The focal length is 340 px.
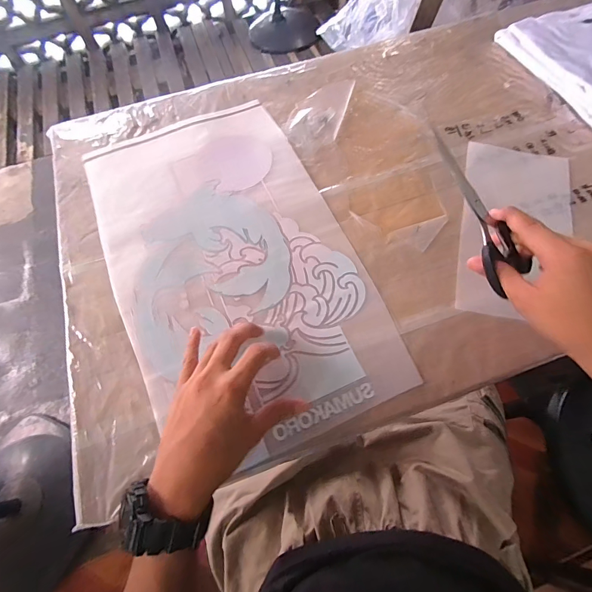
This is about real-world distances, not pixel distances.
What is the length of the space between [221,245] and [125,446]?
23.8 cm

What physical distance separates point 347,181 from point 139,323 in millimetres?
313

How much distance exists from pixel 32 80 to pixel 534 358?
2.654m

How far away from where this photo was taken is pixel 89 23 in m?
1.908

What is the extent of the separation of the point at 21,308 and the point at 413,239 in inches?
59.82

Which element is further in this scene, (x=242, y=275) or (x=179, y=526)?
(x=242, y=275)

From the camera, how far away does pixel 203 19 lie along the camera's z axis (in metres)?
2.055

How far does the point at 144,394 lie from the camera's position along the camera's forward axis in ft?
1.153

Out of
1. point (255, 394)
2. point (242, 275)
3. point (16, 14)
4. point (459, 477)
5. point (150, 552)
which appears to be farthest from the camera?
point (16, 14)

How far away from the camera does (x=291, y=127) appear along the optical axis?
19.32 inches

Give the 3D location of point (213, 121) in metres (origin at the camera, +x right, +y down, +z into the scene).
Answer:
(-0.123, -0.260, 0.502)

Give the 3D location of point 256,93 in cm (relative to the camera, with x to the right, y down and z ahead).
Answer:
(-6.1, -31.7, 52.8)

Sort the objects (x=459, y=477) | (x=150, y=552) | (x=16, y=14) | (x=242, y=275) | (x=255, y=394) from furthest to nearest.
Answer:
(x=16, y=14), (x=459, y=477), (x=242, y=275), (x=255, y=394), (x=150, y=552)

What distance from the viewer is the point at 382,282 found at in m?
0.387

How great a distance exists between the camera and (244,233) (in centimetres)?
42.0

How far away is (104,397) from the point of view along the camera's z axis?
0.353 metres

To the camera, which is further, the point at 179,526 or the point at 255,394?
the point at 255,394

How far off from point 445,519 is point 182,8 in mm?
2670

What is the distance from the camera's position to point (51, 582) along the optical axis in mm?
987

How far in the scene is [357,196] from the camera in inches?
17.22

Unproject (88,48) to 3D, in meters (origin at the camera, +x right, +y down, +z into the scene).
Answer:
(-1.237, -1.476, 2.009)

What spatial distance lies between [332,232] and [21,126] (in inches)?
84.72

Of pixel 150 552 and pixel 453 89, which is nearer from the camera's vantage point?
pixel 150 552
